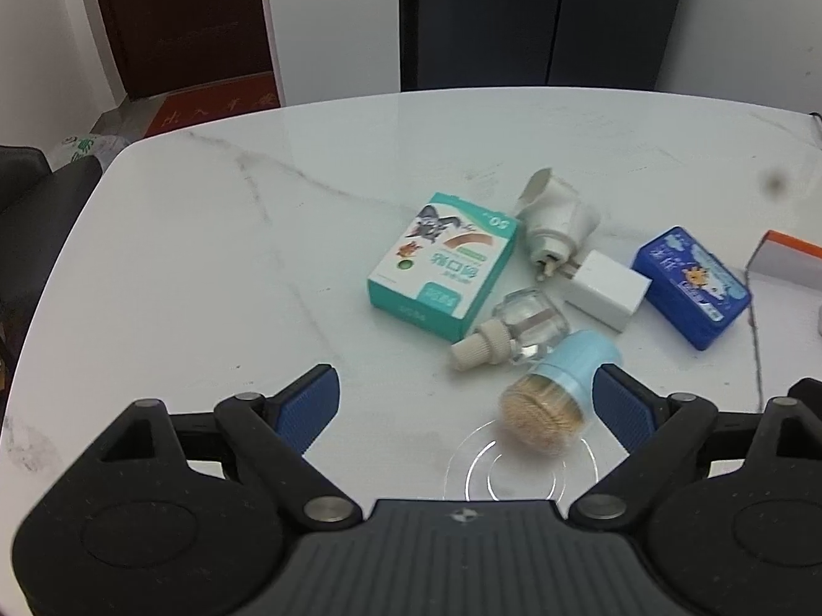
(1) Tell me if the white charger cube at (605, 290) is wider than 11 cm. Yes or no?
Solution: no
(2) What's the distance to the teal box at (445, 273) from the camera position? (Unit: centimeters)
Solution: 30.2 cm
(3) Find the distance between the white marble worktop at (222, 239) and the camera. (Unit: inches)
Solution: 13.9 in
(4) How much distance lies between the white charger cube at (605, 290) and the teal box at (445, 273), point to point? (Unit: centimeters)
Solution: 10.9 cm
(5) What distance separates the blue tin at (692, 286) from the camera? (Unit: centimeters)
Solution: 30.8 cm
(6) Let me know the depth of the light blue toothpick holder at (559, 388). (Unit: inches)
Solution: 9.4 in
